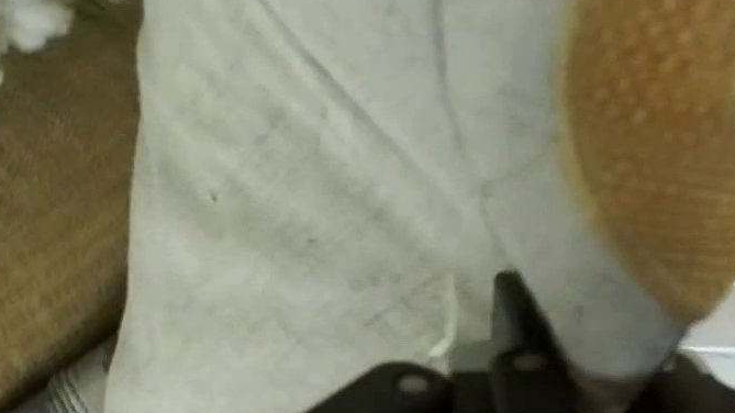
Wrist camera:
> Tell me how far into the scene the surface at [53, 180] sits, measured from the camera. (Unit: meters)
0.543 meters.
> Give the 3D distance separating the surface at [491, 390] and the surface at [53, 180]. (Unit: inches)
18.9 inches.
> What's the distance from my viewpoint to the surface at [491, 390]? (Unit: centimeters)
12.2 centimeters.
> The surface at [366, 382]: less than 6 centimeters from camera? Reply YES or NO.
NO.
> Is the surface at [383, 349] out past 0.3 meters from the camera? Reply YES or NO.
NO.
